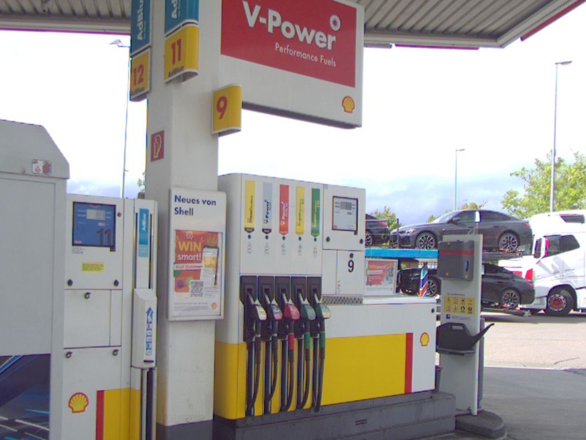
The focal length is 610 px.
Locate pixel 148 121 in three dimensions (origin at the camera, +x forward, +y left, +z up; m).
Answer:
(4.32, 1.03, 0.68)

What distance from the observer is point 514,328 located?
18.4 meters

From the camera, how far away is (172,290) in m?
4.08

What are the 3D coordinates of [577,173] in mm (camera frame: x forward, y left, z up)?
(63000, -26310, 4000)

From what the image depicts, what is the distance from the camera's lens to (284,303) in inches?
183

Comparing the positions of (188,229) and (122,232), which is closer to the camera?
(122,232)

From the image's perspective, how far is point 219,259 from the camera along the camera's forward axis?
444cm

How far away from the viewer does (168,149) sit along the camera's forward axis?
4.17 m

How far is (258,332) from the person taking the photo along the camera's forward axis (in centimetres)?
451

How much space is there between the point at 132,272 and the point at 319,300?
1.64 meters

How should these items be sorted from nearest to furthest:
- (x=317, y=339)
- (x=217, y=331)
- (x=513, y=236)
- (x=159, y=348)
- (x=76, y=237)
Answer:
(x=76, y=237) < (x=159, y=348) < (x=217, y=331) < (x=317, y=339) < (x=513, y=236)

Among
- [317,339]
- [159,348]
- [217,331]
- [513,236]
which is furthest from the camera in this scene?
[513,236]

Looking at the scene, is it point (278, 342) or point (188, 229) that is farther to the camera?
point (278, 342)

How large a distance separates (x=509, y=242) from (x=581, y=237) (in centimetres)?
458

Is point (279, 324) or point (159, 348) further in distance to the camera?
point (279, 324)

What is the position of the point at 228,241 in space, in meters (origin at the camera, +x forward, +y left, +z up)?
(4.41, 0.48, -0.15)

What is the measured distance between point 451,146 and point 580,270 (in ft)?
115

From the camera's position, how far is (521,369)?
10.5m

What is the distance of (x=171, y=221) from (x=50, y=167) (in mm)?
936

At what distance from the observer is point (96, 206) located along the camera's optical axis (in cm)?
379

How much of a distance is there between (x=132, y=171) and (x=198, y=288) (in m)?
0.91

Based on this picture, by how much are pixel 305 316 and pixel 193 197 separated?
1255 millimetres

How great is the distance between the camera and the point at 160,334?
13.3ft
